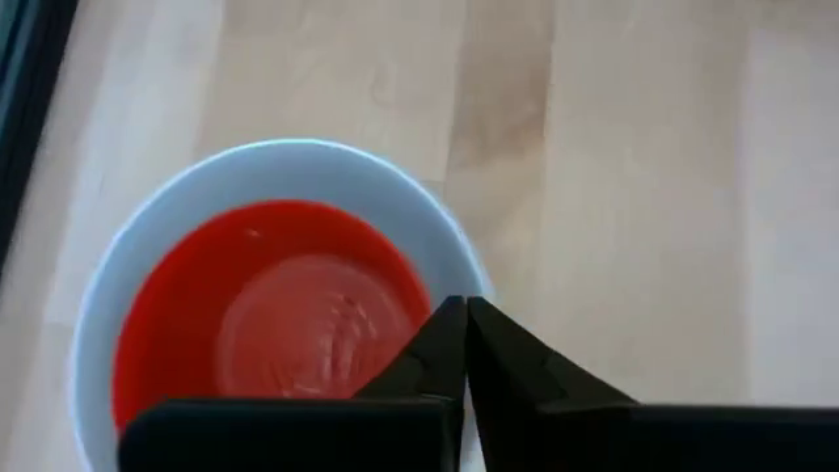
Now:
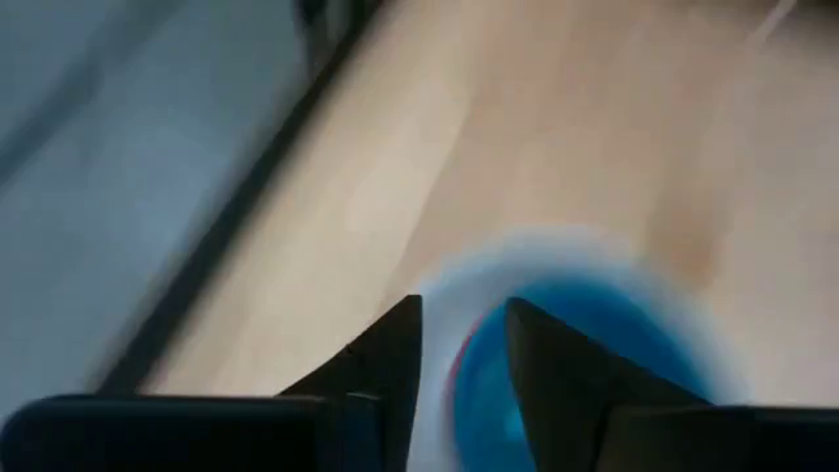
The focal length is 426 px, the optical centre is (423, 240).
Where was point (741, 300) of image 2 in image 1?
[582, 178]
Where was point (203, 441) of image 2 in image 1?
on the gripper
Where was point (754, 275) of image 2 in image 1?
[595, 143]
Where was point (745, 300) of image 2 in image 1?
[587, 177]
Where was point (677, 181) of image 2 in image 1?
[490, 58]
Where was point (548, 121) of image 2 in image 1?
[331, 36]
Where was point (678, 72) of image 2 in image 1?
out of view
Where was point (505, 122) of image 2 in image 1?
[283, 55]
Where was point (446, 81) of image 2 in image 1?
[210, 29]
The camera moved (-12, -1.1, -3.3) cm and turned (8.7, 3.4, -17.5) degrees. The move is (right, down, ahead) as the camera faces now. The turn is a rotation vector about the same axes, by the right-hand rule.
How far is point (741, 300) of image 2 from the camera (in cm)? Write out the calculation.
Match in image 1: (582, 178)
Lens distortion: small
Corrected for the turn = (582, 178) rotated by (-8.7, -3.4, 17.5) degrees = (555, 288)
Parallax in x = 555 - 741 = -186 px
Pixels from centre = 555 - 423 = 132 px
Depth = (focal length × move right - pixels from centre × move ahead) / parallax = (426 × (-12) - 132 × (-3.3)) / (-186) = (-5112 - (-435.6)) / (-186) = -4676.4 / (-186) = 25.1 cm
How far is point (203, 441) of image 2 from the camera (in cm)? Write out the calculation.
Match in image 1: it moves with the camera, so can't triangulate
Estimated depth ≈ 3.6 cm
